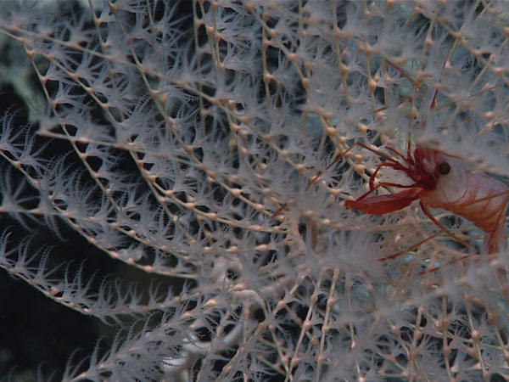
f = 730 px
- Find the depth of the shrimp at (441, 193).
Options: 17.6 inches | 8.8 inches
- 8.8 inches
